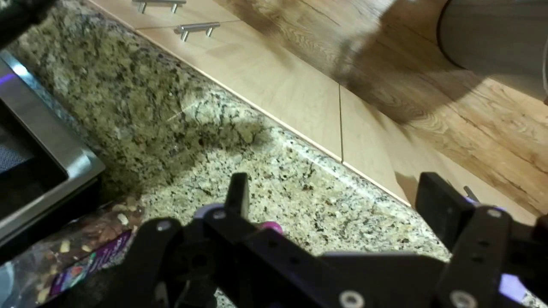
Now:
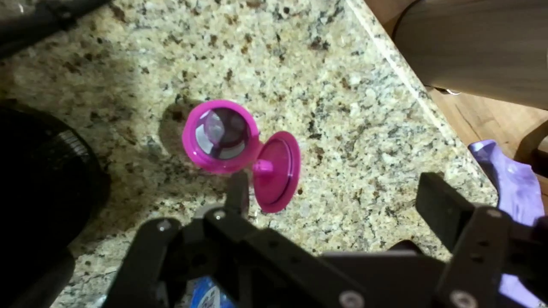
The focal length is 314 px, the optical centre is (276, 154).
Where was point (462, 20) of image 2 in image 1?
[489, 28]
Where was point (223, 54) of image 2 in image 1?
[260, 201]
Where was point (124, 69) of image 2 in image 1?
hidden
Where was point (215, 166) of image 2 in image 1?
hidden
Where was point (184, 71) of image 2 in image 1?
hidden
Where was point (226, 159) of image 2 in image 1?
hidden
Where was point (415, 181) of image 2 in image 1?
[390, 245]
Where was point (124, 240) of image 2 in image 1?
hidden
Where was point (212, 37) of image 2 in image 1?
[253, 194]
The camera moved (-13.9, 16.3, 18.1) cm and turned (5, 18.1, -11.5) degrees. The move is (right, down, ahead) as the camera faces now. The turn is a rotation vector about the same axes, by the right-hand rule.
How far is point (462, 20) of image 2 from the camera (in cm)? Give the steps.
Same point in image 1: (489, 28)
Lens distortion: small
With the camera's turn undone = (489, 28) rotated by (-5, -18.1, 11.5) degrees = (378, 103)
Parallax in x = 378 - 462 = -84 px
Pixels from centre = 378 - 276 = 102 px
Depth = (focal length * move right - pixels from centre * move ahead) / parallax = (314 * (-13.9) - 102 * 18.1) / (-84) = (-4364.6 - 1846.2) / (-84) = -6210.8 / (-84) = 73.9 cm
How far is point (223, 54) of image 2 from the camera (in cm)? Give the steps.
Same point in image 1: (260, 201)
Lens distortion: small
With the camera's turn undone = (260, 201) rotated by (-5, -18.1, 11.5) degrees = (142, 219)
Parallax in y = 219 - 54 = 165 px
Pixels from centre = 219 - 154 = 65 px
Depth = (focal length * move down - pixels from centre * move ahead) / parallax = (314 * 16.3 - 65 * 18.1) / 165 = (5118.2 - 1176.5) / 165 = 3941.7 / 165 = 23.9 cm
